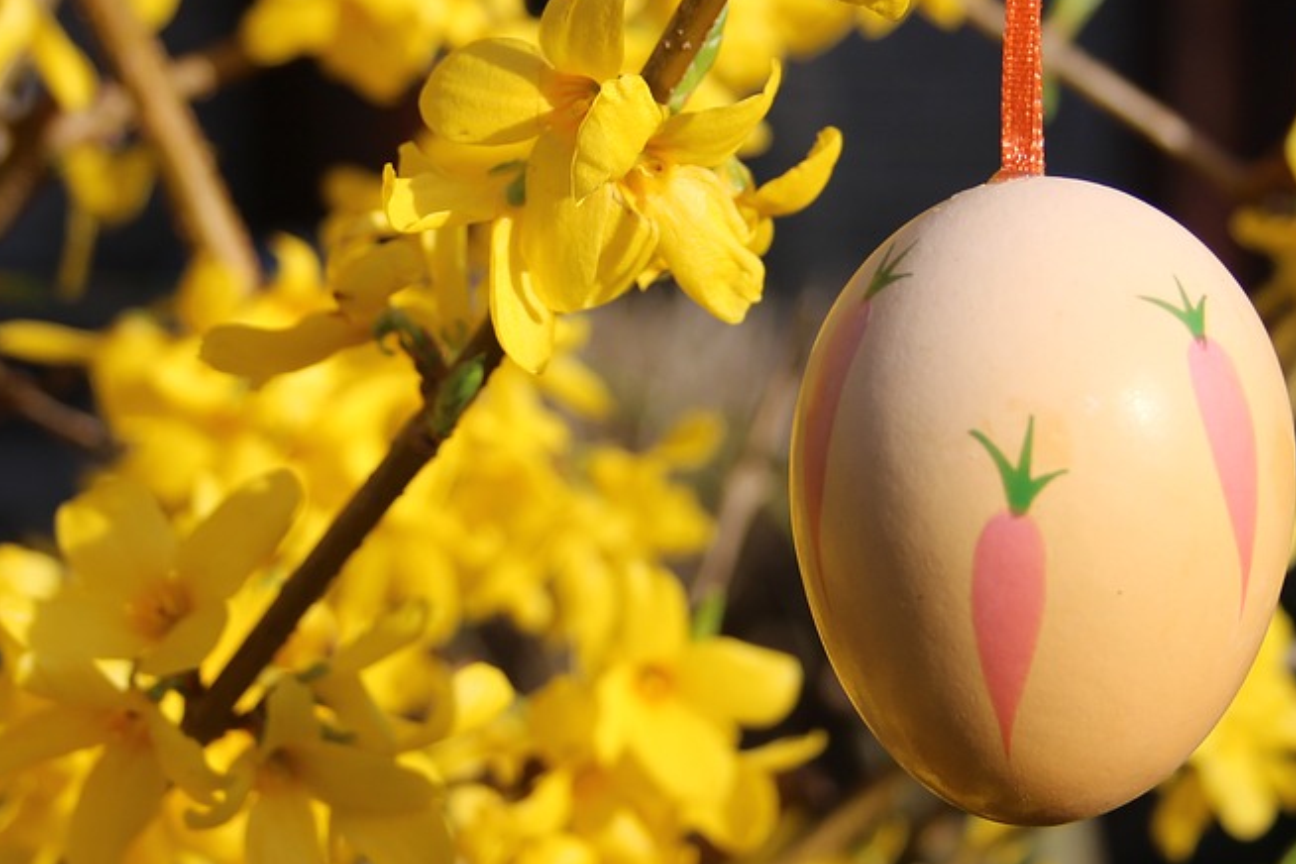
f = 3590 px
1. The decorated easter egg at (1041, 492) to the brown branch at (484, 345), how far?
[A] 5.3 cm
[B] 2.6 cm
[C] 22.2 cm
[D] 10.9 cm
[A]
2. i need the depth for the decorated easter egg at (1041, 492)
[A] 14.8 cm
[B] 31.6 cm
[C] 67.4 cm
[B]
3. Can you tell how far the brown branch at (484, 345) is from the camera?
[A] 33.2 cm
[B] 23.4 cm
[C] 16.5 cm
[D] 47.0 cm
[A]
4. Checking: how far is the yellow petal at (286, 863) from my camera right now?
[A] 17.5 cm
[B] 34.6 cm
[B]
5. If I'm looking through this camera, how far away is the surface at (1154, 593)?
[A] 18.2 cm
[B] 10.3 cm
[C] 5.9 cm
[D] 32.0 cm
[D]
